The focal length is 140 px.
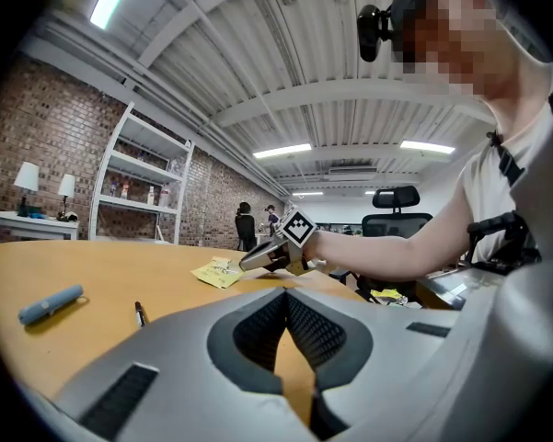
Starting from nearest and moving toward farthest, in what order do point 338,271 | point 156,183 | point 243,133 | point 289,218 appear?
point 289,218
point 338,271
point 156,183
point 243,133

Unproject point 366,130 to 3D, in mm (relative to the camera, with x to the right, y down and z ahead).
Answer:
(1803, -1827, 2186)

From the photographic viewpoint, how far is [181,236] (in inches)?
80.28

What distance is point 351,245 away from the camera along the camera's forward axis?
28.3 cm

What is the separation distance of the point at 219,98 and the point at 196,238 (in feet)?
7.95

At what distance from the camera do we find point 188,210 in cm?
215.6

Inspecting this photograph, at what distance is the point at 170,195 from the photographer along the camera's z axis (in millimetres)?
1843

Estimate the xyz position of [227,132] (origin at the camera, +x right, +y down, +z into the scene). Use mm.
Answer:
(-1056, -1897, 2608)

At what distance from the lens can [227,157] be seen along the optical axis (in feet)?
9.66

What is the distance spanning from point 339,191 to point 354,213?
94.7 centimetres

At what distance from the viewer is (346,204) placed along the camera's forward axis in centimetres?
448.3

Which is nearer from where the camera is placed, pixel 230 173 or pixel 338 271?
pixel 338 271

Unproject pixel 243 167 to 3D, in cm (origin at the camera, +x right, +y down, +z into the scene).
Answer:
(-87.6, -140.8, 348.7)

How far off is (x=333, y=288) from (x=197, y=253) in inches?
21.14

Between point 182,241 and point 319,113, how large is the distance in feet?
10.52

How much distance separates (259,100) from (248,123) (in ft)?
2.40

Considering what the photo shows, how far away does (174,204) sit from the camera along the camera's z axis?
1.91 meters

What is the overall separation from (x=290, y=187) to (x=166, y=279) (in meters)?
5.09

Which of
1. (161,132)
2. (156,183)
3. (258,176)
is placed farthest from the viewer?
(258,176)

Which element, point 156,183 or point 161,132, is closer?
point 161,132

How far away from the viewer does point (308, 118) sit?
2.16m

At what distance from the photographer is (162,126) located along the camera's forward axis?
1.54 m

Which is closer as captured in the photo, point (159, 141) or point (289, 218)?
point (289, 218)
